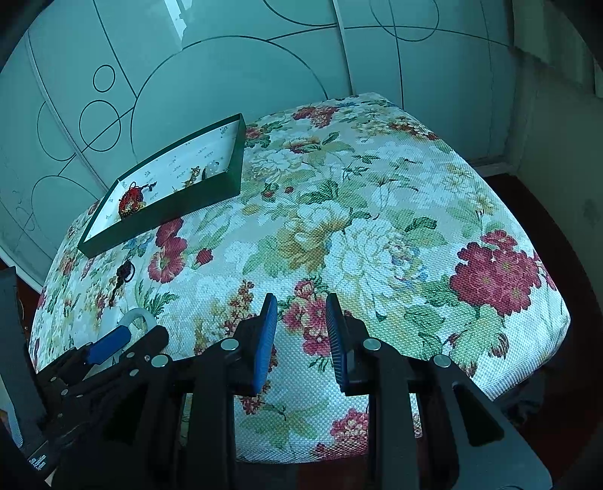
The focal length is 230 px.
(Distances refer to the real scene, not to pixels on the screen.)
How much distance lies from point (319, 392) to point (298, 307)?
63mm

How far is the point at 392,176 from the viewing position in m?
0.225

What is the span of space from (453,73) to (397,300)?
676mm

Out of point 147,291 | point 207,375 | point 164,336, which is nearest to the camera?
point 207,375

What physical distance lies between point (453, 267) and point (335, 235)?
4.01 inches

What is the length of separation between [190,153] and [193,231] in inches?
9.78

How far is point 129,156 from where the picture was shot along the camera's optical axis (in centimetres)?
45.6

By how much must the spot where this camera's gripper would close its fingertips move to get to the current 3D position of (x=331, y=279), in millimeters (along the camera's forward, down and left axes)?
(41, -10, -21)

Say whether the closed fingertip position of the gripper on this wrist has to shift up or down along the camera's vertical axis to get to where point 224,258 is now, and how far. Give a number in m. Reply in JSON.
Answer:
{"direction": "up", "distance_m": 0.022}

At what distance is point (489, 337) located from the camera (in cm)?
11.0

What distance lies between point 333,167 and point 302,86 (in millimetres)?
307

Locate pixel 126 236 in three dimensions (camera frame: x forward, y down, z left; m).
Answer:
(0.274, -0.010, 0.262)

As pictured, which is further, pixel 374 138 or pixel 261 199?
pixel 374 138

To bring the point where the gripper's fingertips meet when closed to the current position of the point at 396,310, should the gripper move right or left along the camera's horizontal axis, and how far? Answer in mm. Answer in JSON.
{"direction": "right", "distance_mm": 63}

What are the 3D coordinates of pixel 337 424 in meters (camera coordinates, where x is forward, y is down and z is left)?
(0.106, 0.108, -0.021)

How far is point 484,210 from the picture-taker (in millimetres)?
171

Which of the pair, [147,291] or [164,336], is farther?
[147,291]

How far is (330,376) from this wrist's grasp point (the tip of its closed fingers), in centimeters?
5.0

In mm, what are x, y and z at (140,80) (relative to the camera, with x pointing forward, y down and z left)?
(321, -358, 357)

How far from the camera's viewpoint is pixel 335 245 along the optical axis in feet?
0.619

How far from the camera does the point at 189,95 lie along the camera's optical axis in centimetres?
38.6

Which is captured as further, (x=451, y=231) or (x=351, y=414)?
(x=451, y=231)

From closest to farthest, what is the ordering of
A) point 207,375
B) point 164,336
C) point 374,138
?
point 207,375 < point 164,336 < point 374,138

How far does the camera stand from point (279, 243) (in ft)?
0.667

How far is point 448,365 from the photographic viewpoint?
0.061 meters

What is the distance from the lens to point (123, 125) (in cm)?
38.8

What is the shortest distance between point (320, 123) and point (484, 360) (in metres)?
0.372
